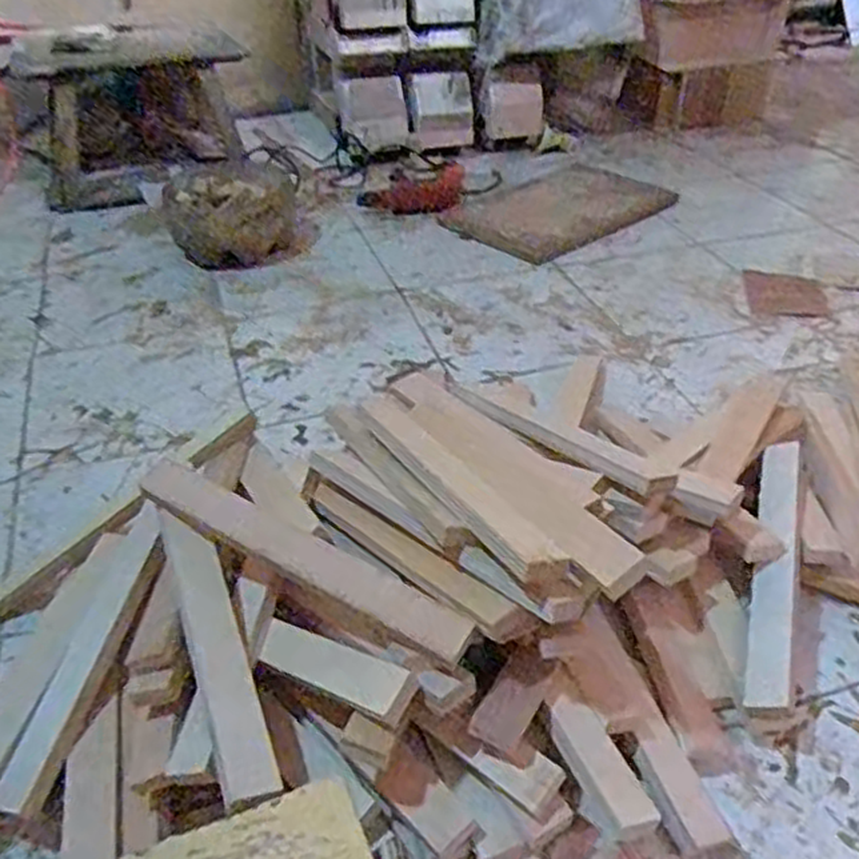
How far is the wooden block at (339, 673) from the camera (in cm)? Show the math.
Endpoints: (266, 636), (410, 703)
Real size ≈ 13.0 cm
Size in pixels = √((410 - 266)² + (703 - 636)²) = 159 px
Focal length ≈ 810 px
Depth = focal length · real size / size in pixels = 810 · 13.0 / 159 = 66.2 cm
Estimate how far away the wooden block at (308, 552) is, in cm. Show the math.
Endpoints: (146, 475), (467, 649)
Real size ≈ 33.3 cm
Size in pixels = √((467 - 146)² + (649 - 475)²) = 365 px
Depth = focal length · real size / size in pixels = 810 · 33.3 / 365 = 73.9 cm
